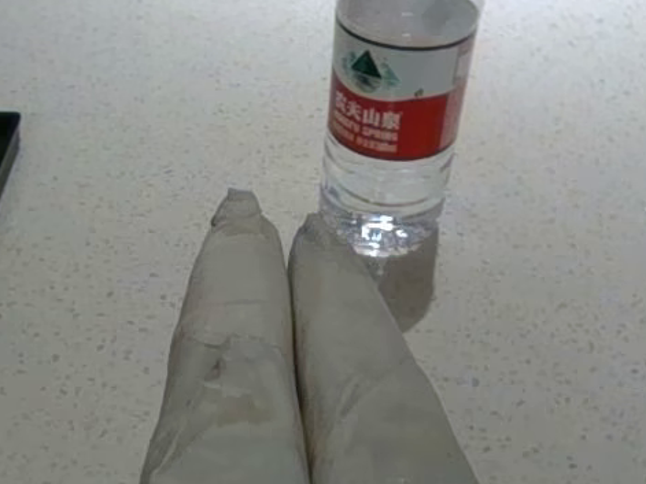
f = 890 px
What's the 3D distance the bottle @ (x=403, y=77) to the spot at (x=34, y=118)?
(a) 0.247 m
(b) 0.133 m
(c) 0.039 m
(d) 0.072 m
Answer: a
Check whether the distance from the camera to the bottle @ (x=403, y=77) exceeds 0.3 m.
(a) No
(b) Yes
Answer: b
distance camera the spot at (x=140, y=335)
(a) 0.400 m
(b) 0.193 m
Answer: a
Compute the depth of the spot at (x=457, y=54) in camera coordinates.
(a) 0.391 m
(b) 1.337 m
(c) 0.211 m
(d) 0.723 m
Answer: a
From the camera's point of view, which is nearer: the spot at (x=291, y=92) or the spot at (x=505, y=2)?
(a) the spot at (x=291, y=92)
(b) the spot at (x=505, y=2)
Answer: a
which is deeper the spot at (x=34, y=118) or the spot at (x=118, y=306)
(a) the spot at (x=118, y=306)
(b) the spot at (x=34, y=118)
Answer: b
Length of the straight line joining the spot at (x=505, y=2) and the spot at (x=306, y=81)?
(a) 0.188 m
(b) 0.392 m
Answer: a
